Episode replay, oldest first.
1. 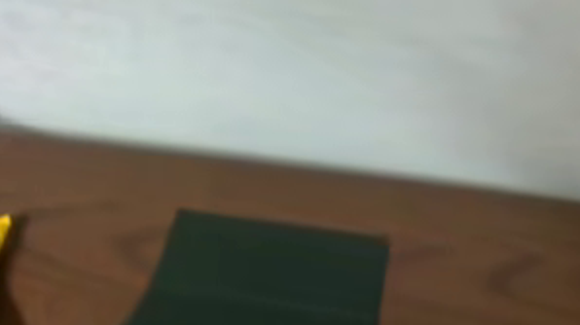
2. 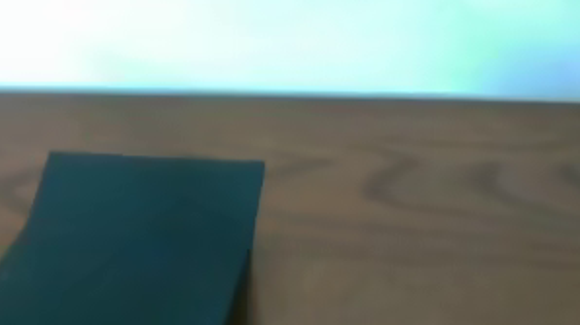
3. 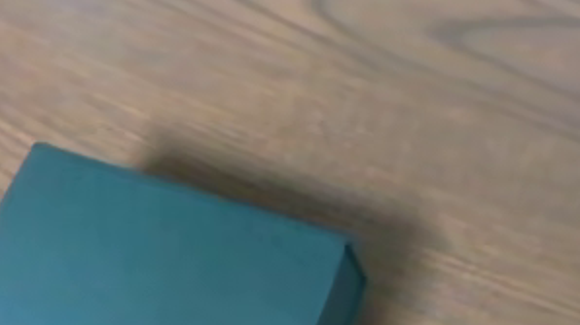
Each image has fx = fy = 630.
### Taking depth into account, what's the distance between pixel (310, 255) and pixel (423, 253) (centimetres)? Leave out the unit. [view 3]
10.3

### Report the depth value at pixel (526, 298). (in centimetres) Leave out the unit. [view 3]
36.6

